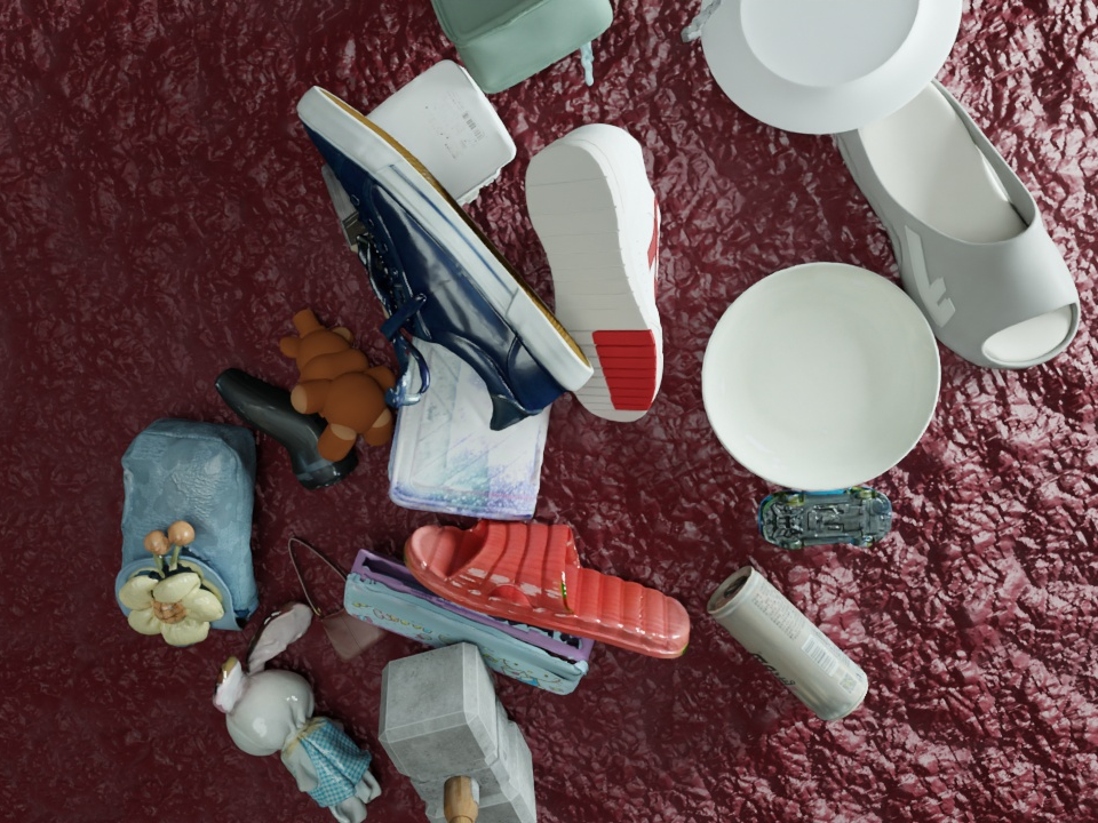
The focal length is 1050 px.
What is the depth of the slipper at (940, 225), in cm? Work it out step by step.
Opposite edges: (901, 108), (1031, 366)
Physical size parallel to the image plane ~ 21.8 cm
Apparent size = sqrt((1031 - 901)**2 + (366 - 108)**2) = 289 px
Depth = focal length * physical size / apparent size = 1050 * 21.8 / 289 = 79.2 cm
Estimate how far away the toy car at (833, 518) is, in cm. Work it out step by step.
Opposite edges: (758, 521), (892, 515)
Physical size parallel to the image plane ~ 11.0 cm
Apparent size = sqrt((892 - 758)**2 + (521 - 515)**2) = 134 px
Depth = focal length * physical size / apparent size = 1050 * 11.0 / 134 = 86.2 cm
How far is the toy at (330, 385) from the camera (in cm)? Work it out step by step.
Opposite edges: (337, 326), (337, 461)
Physical size parallel to the image plane ~ 11.3 cm
Apparent size = 461 - 326 = 135 px
Depth = focal length * physical size / apparent size = 1050 * 11.3 / 135 = 87.9 cm
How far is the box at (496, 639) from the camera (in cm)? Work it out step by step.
Opposite edges: (347, 577), (585, 676)
Physical size parallel to the image plane ~ 21.8 cm
Apparent size = sqrt((585 - 347)**2 + (676 - 577)**2) = 258 px
Depth = focal length * physical size / apparent size = 1050 * 21.8 / 258 = 88.7 cm
